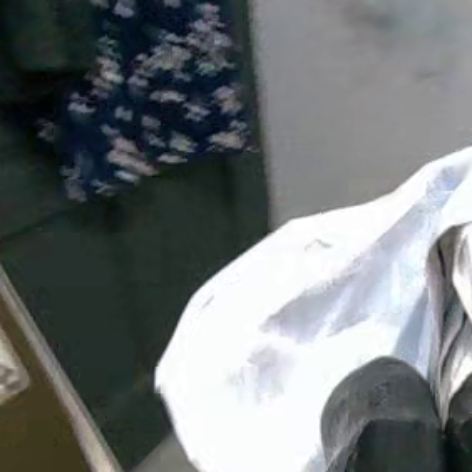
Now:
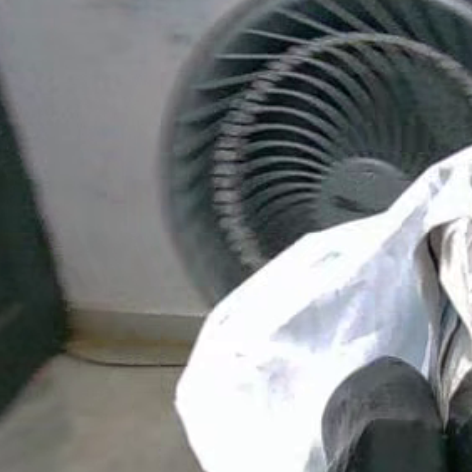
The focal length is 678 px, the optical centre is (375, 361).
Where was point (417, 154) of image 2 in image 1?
out of view
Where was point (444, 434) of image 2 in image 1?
on the gripper
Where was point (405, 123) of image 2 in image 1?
out of view
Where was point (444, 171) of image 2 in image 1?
on the gripper
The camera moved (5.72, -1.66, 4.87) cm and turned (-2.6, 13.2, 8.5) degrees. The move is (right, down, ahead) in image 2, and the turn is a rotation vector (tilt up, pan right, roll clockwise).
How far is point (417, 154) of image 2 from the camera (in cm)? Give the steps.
Match in image 1: out of view, so can't triangulate
Estimated depth ~ 41.6 cm
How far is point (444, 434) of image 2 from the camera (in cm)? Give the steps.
Match in image 1: it moves with the camera, so can't triangulate
Estimated depth ~ 7.9 cm
